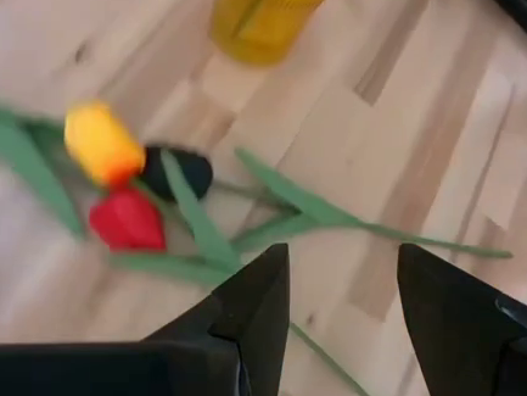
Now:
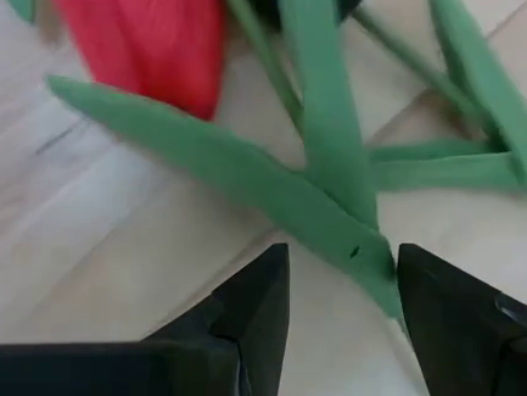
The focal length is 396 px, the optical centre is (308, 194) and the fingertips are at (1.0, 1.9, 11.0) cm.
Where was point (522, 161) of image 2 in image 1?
[308, 218]
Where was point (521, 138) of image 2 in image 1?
[304, 208]
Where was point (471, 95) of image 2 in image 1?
[275, 196]
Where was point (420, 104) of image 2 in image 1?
[256, 208]
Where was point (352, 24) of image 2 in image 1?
[211, 191]
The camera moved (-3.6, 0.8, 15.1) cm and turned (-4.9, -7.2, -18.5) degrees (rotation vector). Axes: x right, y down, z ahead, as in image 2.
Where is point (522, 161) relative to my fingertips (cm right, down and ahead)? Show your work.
In image 1: (308, 218)
Lens distortion: small
With the camera's turn undone = (308, 218) rotated by (4.9, 7.2, 18.5) degrees = (355, 191)
Disparity in x = 355 - 522 = -167 px
Pixels from centre = 355 - 308 = 47 px
Depth = (focal length × move right - pixels from centre × move ahead) / disparity = (396 × (-3.6) - 47 × 15.1) / (-167) = (-1425.6 - 709.7) / (-167) = -2135.3 / (-167) = 12.8 cm
Right of the camera = (x - centre x) × depth / focal length = (522 - 308) × 12.8 / 396 = 6.9 cm
Down from the camera = (y - centre y) × depth / focal length = (161 - 194) × 12.8 / 396 = -1.1 cm
Offset = (right, down, depth) - fingertips = (6.9, -1.1, 12.8) - (1.0, 1.9, 11.0) = (5.9, -3.0, 1.8) cm
Is that point where the fingertips would close? no
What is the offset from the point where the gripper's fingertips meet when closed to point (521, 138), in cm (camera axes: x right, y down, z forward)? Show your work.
In image 1: (304, 208)
Lens distortion: small
With the camera's turn undone = (304, 208) rotated by (4.9, 7.2, 18.5) degrees = (354, 181)
Disparity in x = 354 - 521 = -167 px
Pixels from centre = 354 - 308 = 46 px
Depth = (focal length × move right - pixels from centre × move ahead) / disparity = (396 × (-3.6) - 46 × 15.1) / (-167) = (-1425.6 - 694.6) / (-167) = -2120.2 / (-167) = 12.7 cm
Right of the camera = (x - centre x) × depth / focal length = (521 - 308) × 12.7 / 396 = 6.8 cm
Down from the camera = (y - centre y) × depth / focal length = (138 - 194) × 12.7 / 396 = -1.8 cm
Offset = (right, down, depth) - fingertips = (6.8, -1.8, 12.7) - (1.0, 1.9, 11.0) = (5.8, -3.7, 1.7) cm
Is that point where the fingertips would close? no
